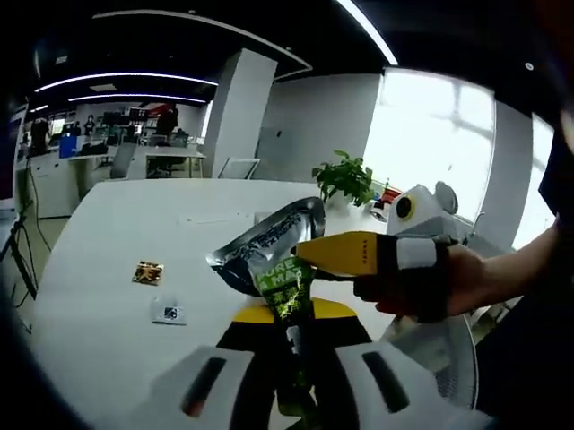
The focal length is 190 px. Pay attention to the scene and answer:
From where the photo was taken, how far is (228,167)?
4.085 feet

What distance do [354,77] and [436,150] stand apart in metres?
1.71

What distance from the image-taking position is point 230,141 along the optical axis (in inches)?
107.80

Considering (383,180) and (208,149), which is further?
(208,149)

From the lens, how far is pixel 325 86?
2.71 metres

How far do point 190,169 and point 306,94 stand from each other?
2.55m

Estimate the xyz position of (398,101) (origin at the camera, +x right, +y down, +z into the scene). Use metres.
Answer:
(1.507, -1.577, 1.982)

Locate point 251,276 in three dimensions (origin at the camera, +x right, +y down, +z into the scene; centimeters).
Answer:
(-2.6, 4.1, 12.0)

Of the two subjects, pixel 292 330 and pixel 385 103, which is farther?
pixel 385 103

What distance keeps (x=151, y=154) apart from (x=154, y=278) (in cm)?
223.1

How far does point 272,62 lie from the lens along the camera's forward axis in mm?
2477

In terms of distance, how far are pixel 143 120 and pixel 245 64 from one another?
10.138ft

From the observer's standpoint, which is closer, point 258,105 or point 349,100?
point 349,100

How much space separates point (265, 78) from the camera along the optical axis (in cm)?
257.7

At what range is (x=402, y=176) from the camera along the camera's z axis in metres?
2.14

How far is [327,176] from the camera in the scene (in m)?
1.08

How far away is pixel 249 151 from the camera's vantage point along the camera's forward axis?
308.2cm
